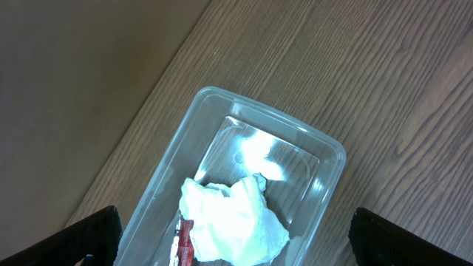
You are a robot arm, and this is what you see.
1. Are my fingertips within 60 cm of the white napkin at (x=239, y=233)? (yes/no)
Yes
